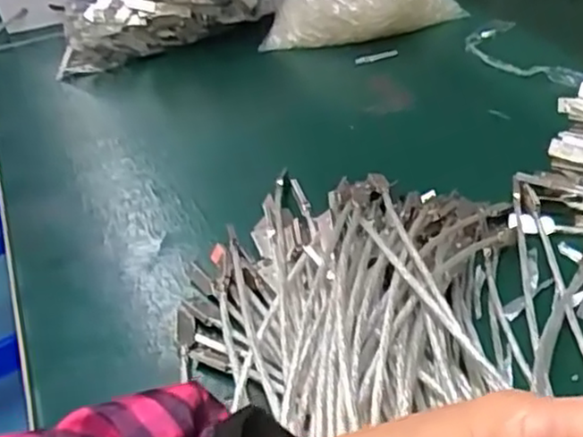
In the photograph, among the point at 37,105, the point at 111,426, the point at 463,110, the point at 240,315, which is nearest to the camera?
the point at 111,426

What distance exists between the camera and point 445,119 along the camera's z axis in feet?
2.207

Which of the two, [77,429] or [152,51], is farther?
[152,51]

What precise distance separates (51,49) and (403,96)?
19.12 inches

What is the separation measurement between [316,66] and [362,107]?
13.6cm

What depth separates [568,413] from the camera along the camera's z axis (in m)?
0.204

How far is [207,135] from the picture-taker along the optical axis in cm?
70.2

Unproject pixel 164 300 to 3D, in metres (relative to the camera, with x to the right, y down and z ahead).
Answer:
(-0.080, 0.053, 0.463)

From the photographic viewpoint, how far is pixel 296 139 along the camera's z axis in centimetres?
64.6

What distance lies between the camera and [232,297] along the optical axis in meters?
0.453

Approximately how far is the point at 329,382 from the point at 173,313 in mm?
150

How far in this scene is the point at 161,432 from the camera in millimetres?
257

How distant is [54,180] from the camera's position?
2.012 ft

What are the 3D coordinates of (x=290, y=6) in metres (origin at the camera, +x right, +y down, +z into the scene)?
(0.000, -0.241, 0.769)

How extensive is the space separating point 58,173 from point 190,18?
0.260m

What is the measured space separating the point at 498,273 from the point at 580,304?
0.059 m

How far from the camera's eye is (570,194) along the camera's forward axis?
0.468 metres

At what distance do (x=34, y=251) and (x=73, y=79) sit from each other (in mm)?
318

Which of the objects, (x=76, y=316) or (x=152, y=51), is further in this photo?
(x=152, y=51)

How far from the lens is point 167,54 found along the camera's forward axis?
81.0cm

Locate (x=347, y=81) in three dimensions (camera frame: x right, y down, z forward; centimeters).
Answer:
(6.0, -14.4, 70.8)

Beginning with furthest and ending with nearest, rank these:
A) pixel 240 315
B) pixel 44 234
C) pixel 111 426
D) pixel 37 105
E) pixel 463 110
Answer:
pixel 37 105 > pixel 463 110 > pixel 44 234 > pixel 240 315 > pixel 111 426

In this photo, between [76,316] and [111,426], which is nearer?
[111,426]
